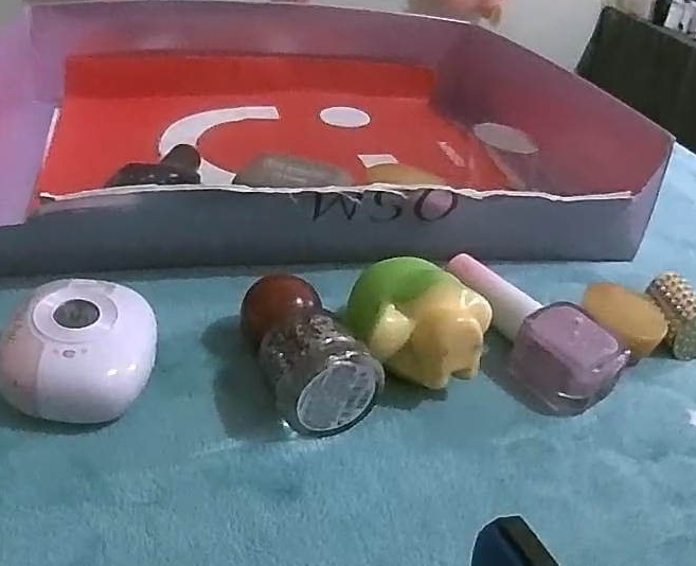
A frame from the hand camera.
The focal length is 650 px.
Please give distance of the surface at x=404, y=125 from the surface at x=373, y=147. Give it in inches.
about 1.8 inches
what is distance between the surface at x=338, y=509 and the surface at x=663, y=148
Give it in inches.
about 9.4 inches
What's the depth of the surface at x=373, y=147 in this frame? Give it in inches.
about 15.1 inches
Please report the distance between the lens and the surface at x=658, y=307. Give it in inches.
about 9.9 inches
Estimate the distance between the camera and the surface at x=366, y=482. Give it in inches.
about 6.8 inches
What's the as-the-crow-flies distance from the surface at x=366, y=482 to the surface at x=658, y=307? Give it in inches.
about 6.1 inches
Compute the depth of the surface at x=663, y=148 in camera coordinates. Give it in inches.
about 11.5 inches
